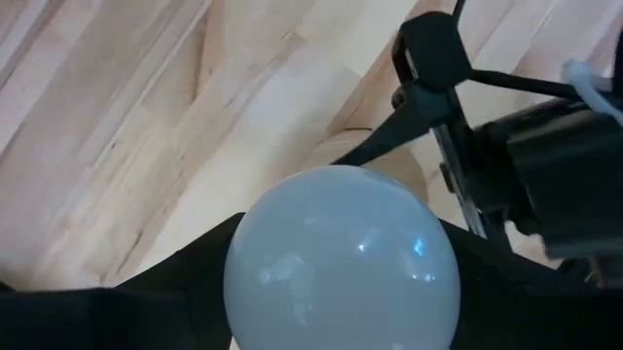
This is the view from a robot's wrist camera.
The z-distance from the camera to the surface at x=449, y=305 is 7.2 cm.
Checking the surface at x=343, y=270 against the surface at x=145, y=24, the one with less depth is the surface at x=343, y=270.
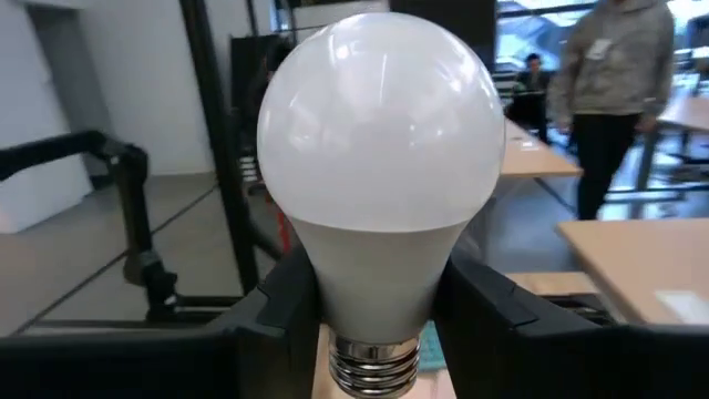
The z-distance from the camera to the surface at x=245, y=225 is 73.2 cm.
Checking the surface at x=55, y=89 against the surface at x=470, y=93, the one with less depth is the surface at x=470, y=93.
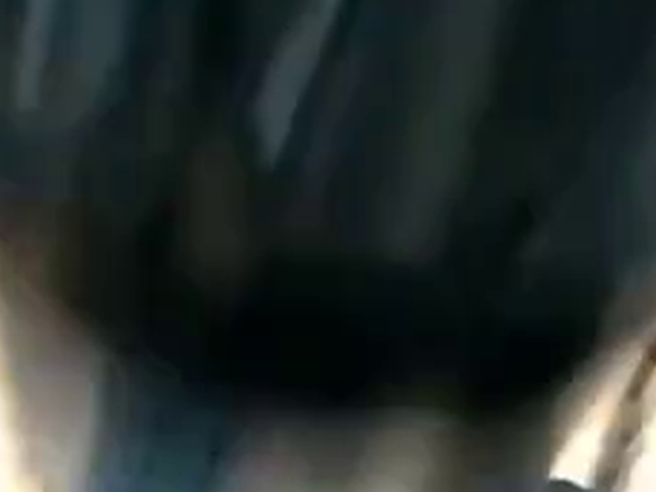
The z-distance from the camera to the surface at x=139, y=490 is 6.5 cm.
